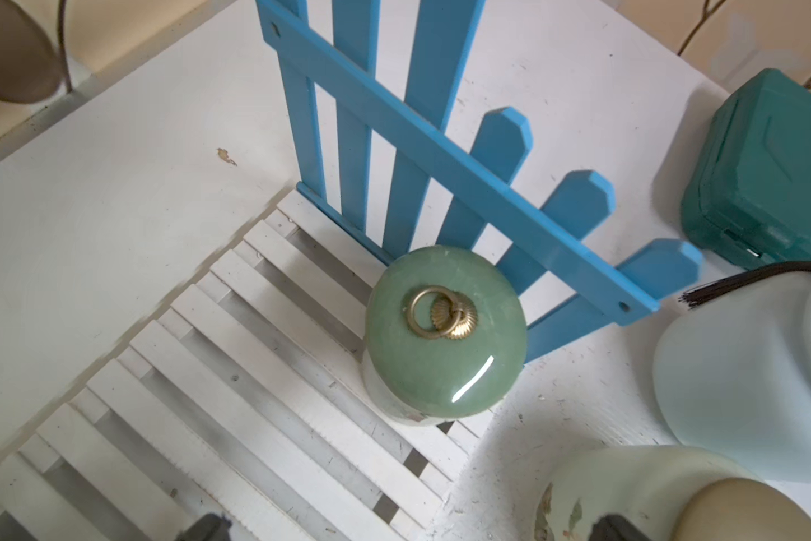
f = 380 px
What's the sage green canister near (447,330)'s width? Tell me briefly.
Maybe 76 millimetres.
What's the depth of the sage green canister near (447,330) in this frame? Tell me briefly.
About 163 millimetres from the camera.
